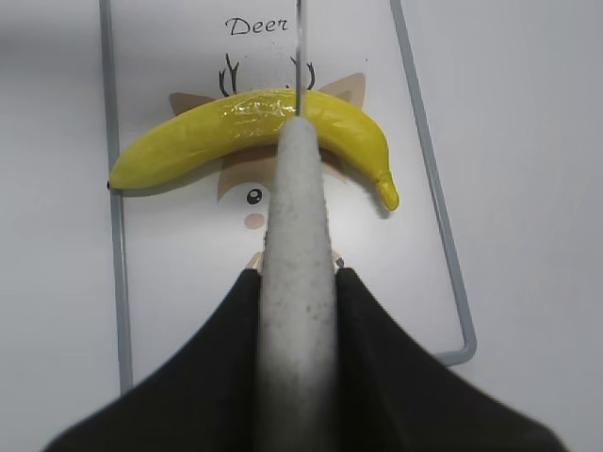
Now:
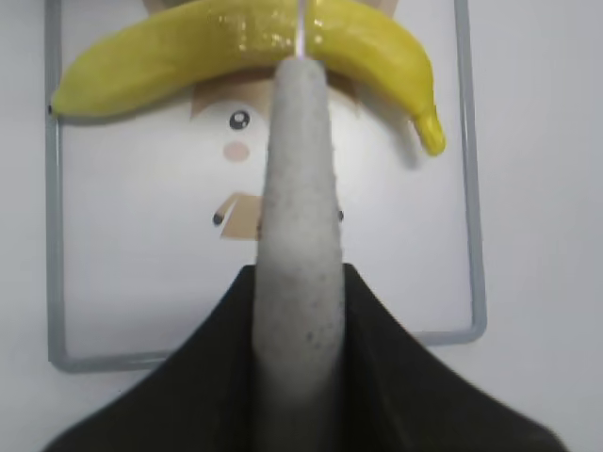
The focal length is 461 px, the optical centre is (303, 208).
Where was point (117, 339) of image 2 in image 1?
hidden
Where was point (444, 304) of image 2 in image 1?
[437, 328]
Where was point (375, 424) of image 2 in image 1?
on the gripper
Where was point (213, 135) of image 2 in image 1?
[234, 208]
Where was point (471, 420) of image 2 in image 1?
on the gripper
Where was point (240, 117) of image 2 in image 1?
[255, 193]
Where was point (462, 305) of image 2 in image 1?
[453, 327]
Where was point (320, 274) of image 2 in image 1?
moved
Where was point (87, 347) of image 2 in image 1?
hidden
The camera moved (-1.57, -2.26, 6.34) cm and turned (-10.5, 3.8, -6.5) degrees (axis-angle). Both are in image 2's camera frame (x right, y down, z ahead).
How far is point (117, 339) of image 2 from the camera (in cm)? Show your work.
In image 1: hidden, so can't triangulate
Depth by eye: about 22.9 cm
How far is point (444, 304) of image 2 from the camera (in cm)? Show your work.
In image 1: (437, 328)
Lens distortion: small
Corrected for the turn = (437, 328) rotated by (10.5, -3.8, 6.5) degrees = (392, 252)
Shift in x = 392 - 444 = -52 px
Pixels from centre = 392 - 303 = 89 px
Depth = (focal length * move right - pixels from centre * move ahead) / shift = (461 * (-1.57) - 89 * 6.34) / (-52) = (-723.77 - 564.26) / (-52) = -1288.03 / (-52) = 24.8 cm
